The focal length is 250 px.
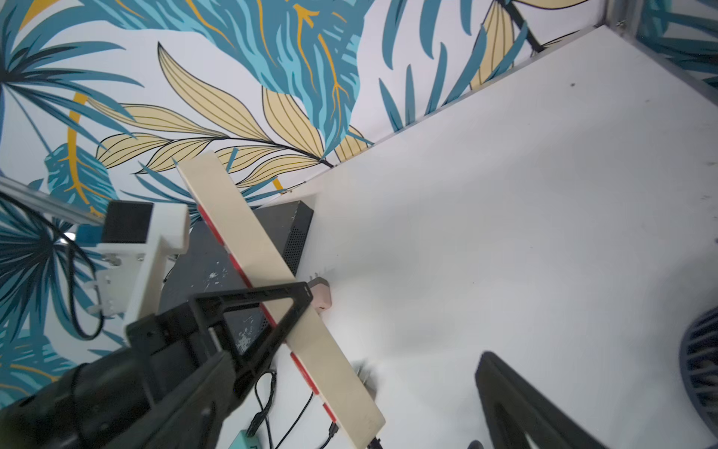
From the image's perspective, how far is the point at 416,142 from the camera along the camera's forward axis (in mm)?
470

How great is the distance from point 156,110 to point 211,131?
9.8 centimetres

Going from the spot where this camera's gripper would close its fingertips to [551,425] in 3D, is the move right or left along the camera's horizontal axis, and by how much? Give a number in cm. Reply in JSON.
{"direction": "right", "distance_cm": 4.8}

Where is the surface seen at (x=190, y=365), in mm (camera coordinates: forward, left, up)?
(146, 94, -79)

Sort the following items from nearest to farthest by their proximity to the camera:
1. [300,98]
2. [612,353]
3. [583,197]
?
[612,353] → [583,197] → [300,98]

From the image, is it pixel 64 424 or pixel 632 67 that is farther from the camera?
pixel 632 67

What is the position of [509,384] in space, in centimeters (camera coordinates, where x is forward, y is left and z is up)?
(7.6, -4.7, -4.6)

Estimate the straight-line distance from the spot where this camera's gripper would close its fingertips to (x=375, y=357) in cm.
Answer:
26.1

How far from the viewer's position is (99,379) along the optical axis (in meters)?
0.14

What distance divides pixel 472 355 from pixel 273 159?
1.712 ft

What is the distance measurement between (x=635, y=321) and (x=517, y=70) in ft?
1.23

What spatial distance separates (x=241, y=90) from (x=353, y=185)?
0.27 meters

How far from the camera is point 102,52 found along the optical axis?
1.363 ft

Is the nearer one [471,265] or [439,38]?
[471,265]

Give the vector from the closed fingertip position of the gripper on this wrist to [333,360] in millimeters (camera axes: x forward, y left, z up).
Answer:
(102, 16, -51)

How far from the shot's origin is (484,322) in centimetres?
28.1

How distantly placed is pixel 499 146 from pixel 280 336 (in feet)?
1.23

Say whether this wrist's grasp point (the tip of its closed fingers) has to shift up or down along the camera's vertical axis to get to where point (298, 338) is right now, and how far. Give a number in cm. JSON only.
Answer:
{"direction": "down", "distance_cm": 3.3}

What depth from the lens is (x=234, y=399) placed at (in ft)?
0.48

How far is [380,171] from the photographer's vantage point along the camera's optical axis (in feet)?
1.60

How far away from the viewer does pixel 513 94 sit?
400 mm

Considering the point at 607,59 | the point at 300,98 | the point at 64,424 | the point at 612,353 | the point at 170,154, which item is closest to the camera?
the point at 64,424

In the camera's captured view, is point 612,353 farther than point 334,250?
No

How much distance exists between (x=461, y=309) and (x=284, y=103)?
45.1 cm

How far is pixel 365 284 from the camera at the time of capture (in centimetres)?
38.7

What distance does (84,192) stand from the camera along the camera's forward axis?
65.0cm

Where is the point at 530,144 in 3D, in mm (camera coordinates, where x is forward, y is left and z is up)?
(347, -245, 98)
